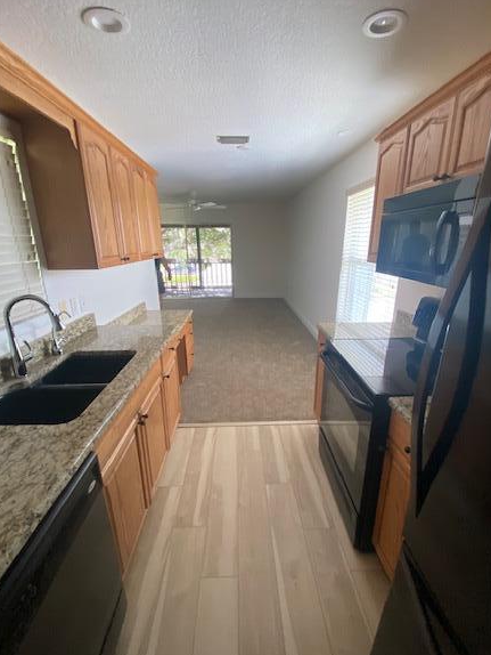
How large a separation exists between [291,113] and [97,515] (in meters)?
2.60

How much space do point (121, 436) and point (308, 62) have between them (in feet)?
6.64

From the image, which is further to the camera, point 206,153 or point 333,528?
point 206,153

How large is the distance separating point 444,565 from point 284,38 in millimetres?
1936

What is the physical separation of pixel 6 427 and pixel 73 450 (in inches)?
13.8

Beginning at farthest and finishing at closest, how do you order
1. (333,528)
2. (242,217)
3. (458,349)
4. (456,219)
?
(242,217) > (333,528) > (456,219) > (458,349)

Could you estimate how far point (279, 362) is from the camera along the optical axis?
3.89 meters

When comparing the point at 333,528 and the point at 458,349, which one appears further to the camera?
the point at 333,528

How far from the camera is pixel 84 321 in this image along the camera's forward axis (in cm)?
223

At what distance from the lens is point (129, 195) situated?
2508 millimetres

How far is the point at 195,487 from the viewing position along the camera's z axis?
1.92 m

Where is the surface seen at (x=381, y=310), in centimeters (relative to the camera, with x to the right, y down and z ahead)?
(126, -15, 267)

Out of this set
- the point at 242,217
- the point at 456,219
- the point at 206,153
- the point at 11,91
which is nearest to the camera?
the point at 456,219

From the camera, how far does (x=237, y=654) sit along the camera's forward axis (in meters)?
1.14

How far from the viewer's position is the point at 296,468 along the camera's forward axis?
6.79 ft

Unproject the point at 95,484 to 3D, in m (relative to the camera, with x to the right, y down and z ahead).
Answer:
(-0.53, 0.55, 1.01)

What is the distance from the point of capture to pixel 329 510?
5.71ft

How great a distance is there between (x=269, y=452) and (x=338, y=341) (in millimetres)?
1060

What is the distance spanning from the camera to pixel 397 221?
4.93 ft

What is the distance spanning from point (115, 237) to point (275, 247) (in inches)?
232

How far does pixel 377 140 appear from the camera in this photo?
192 centimetres

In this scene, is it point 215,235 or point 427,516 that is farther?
point 215,235

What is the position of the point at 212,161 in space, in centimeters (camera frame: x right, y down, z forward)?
(-39, -195, 345)
